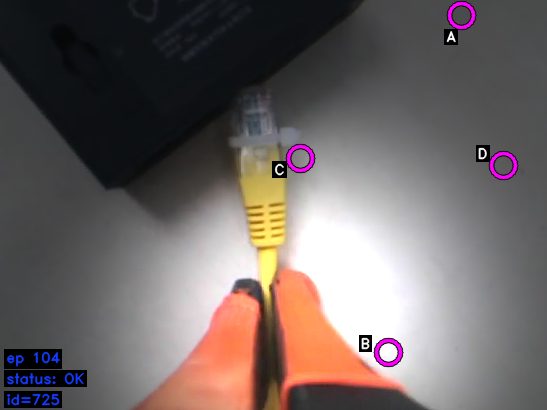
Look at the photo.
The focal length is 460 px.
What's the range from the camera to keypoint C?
Looks like 13.8 centimeters.
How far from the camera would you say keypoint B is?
That's 14.3 centimeters.
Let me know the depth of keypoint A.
I'd say 14.6 centimeters.
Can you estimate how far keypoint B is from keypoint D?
Roughly 6.9 centimeters.
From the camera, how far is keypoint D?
14.9 centimeters, roughly.
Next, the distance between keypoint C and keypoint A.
It comes to 6.9 centimeters.
